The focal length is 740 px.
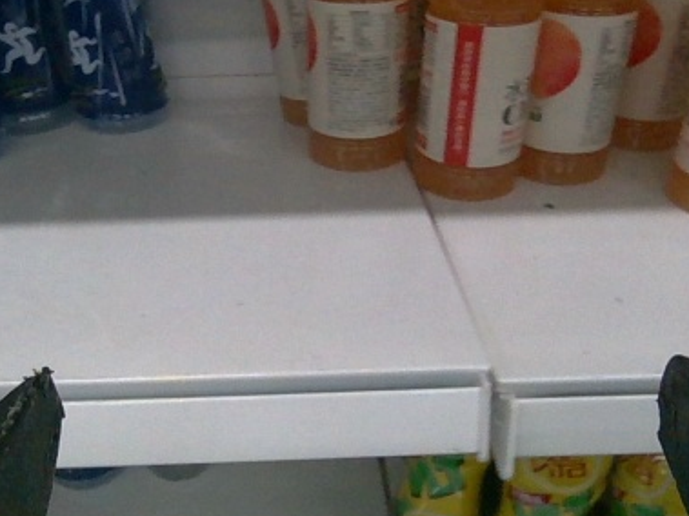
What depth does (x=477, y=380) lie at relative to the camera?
0.999 ft

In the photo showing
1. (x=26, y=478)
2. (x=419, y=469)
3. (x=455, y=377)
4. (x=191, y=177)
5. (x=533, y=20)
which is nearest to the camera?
(x=26, y=478)

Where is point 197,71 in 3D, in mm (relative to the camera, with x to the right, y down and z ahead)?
(-114, -143, 553)

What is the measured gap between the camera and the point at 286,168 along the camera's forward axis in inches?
18.42

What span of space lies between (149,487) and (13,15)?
39.4 centimetres

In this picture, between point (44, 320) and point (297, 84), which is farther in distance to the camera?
point (297, 84)

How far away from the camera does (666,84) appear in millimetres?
468

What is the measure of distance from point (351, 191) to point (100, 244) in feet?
0.49

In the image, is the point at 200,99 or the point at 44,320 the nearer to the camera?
the point at 44,320

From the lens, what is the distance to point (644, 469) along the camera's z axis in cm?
45.2

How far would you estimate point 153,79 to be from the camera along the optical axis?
507 millimetres

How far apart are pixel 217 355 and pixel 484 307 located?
0.427 ft

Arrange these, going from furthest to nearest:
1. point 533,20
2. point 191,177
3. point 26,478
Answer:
point 191,177 → point 533,20 → point 26,478

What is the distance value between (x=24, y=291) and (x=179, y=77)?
261 mm

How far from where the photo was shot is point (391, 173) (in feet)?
1.51

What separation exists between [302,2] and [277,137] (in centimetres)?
9.4

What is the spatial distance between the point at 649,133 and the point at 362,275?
9.48 inches

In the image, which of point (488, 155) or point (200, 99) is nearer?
point (488, 155)

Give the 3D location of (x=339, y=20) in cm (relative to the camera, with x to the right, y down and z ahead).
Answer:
(-0.4, -13.4, 41.0)

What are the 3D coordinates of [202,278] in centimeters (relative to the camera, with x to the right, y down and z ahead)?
(-7.1, 1.1, 36.0)

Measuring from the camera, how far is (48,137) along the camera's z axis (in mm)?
506

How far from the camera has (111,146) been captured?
0.50 m

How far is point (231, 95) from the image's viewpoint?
566 millimetres
